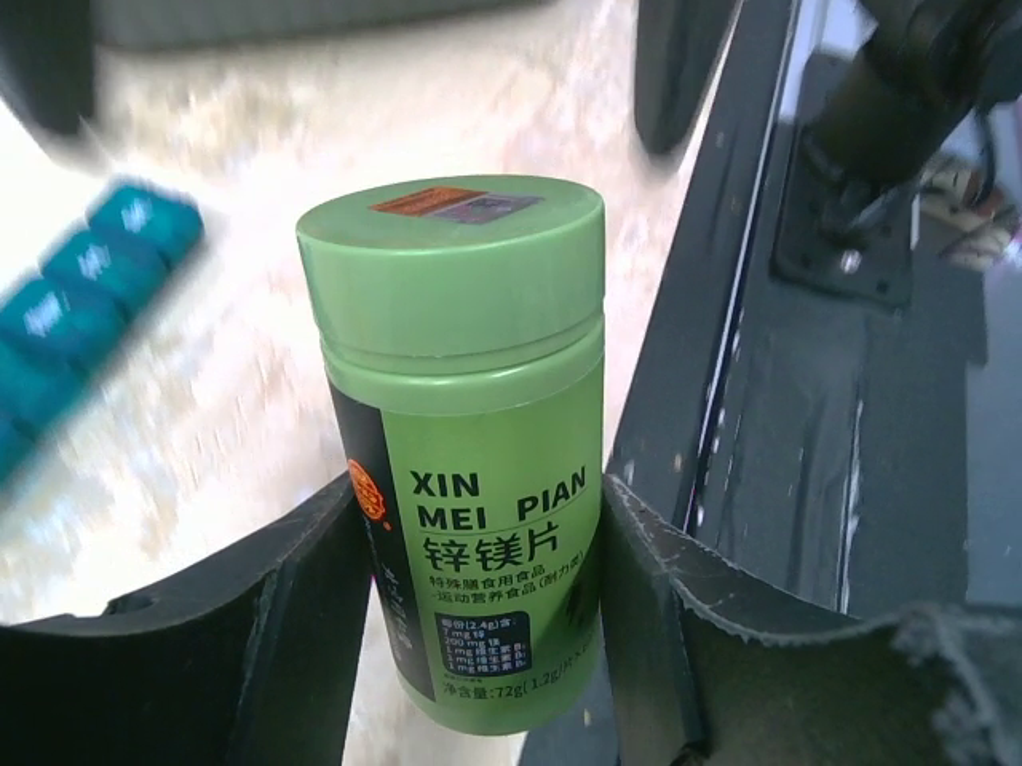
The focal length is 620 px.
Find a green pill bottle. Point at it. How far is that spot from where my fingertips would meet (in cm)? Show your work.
Where the fingertips would meet: at (486, 490), depth ≈ 14.8 cm
Green pill bottle: at (455, 431), depth ≈ 9.4 cm
Ahead = object depth − fingertip depth = 9.4 − 14.8 = -5.4 cm
Right of the fingertips ≈ -0.2 cm
Down from the fingertips ≈ -1.8 cm
Total distance = √(ahead² + right² + down²) = √((-5.4)² + (-0.2)² + (-1.8)²) = 5.7 cm
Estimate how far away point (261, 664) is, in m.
0.078
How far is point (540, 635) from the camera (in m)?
0.118
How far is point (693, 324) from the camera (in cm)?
30.5
